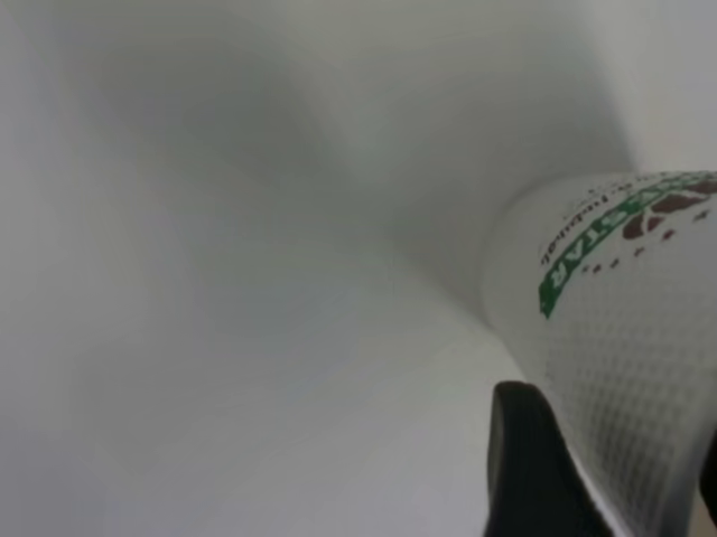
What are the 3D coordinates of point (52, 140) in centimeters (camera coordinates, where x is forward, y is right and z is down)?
(18.9, -8.5, -3.7)

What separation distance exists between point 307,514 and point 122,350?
8.4 cm

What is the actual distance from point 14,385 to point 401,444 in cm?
12.3

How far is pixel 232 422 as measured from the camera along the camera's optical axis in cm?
22.1

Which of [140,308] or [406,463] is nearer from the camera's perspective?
[140,308]

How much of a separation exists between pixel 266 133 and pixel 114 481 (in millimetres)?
119

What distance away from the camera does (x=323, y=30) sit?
7.69 inches

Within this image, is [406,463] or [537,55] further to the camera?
[406,463]

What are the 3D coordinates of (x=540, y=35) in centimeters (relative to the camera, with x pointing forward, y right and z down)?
(20.7, 5.2, -7.3)

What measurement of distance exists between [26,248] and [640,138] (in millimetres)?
189

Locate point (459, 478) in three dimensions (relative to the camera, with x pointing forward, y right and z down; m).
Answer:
(0.243, 0.033, 0.071)

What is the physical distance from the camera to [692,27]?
0.215 meters

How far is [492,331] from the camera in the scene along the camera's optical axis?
231 mm

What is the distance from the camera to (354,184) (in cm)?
20.9

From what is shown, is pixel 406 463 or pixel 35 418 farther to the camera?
pixel 406 463

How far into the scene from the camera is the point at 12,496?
213 millimetres

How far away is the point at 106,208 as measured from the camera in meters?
0.196

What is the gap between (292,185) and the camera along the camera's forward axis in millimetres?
205

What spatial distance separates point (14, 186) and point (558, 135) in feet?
0.527

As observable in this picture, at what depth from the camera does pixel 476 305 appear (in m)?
0.227

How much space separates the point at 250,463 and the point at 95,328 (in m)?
0.066
